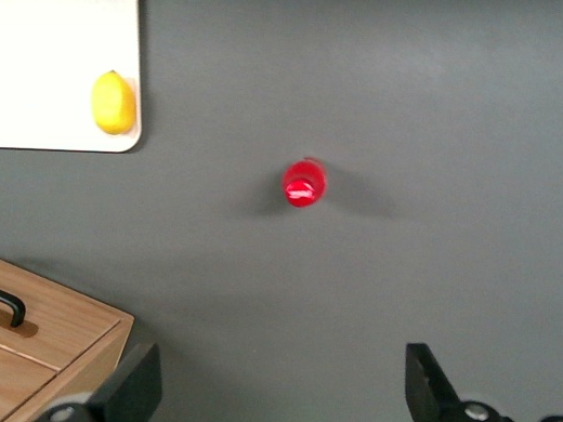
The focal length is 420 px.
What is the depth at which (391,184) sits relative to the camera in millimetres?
591

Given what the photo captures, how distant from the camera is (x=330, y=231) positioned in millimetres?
611

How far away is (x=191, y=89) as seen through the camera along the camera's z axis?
0.588 metres

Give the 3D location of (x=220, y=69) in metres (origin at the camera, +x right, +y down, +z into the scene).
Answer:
(-0.084, -0.196, 0.580)

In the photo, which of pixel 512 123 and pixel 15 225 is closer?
pixel 512 123

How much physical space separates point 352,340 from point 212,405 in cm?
25.2

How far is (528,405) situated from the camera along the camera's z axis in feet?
2.098

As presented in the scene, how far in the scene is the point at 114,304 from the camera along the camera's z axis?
0.661 metres

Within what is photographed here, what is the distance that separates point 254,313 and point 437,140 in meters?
0.373

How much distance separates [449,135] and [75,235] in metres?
0.569

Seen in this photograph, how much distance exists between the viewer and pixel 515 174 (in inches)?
22.58

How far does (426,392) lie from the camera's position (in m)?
0.110

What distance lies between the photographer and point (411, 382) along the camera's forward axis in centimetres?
13.5

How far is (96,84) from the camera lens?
557mm

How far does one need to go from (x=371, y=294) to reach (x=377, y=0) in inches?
16.38

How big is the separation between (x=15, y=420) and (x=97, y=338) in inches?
6.25

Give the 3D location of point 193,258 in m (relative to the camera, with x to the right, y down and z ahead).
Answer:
(-0.132, 0.071, 0.636)

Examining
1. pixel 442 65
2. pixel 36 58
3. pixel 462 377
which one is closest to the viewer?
pixel 442 65

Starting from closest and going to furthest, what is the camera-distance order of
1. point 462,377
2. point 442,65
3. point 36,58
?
point 442,65 < point 36,58 < point 462,377

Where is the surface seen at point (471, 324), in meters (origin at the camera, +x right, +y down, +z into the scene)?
(0.291, 0.173, 0.621)

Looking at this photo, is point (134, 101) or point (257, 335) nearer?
point (134, 101)

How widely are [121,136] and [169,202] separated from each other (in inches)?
4.49
